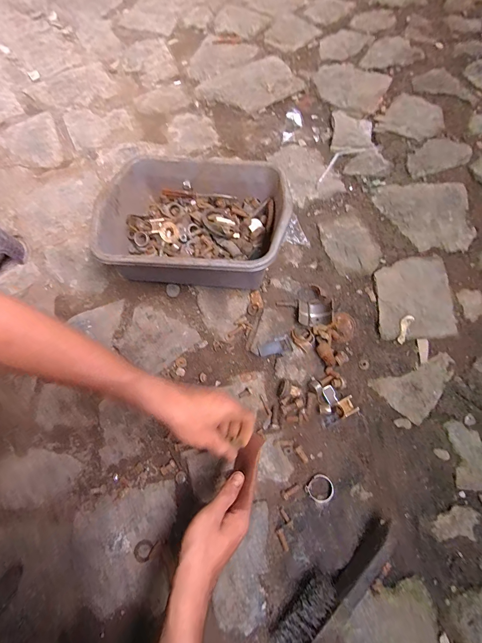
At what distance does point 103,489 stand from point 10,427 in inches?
7.95

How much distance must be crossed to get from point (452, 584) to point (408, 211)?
0.648 meters

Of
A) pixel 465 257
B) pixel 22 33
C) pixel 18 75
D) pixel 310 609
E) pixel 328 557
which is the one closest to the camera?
pixel 310 609

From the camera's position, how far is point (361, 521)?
1.458ft

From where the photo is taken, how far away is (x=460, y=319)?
1.858ft

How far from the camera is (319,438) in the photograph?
0.499 m

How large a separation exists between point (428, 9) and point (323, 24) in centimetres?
34.1

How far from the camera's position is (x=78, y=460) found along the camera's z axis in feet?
1.629

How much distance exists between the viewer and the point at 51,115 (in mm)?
804

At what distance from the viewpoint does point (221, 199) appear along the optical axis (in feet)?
2.041

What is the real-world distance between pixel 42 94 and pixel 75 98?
9.7 centimetres

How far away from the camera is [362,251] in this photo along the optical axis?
0.614 metres

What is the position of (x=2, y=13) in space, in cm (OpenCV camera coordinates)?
(-83.0, -106.8, 102.2)

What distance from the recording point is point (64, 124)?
0.785 m

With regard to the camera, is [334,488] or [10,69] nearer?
[334,488]

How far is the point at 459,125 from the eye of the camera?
29.39 inches

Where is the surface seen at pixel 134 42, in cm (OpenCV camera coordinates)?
(-34.1, -89.1, 94.1)

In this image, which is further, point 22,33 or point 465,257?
point 22,33

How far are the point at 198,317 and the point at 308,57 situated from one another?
0.892 meters

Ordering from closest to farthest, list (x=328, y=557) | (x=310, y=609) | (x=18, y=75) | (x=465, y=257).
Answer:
(x=310, y=609) → (x=328, y=557) → (x=465, y=257) → (x=18, y=75)

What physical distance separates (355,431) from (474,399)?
210 mm

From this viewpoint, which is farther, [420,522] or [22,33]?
[22,33]

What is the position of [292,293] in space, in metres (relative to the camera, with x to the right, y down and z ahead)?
(0.105, -0.057, 0.603)
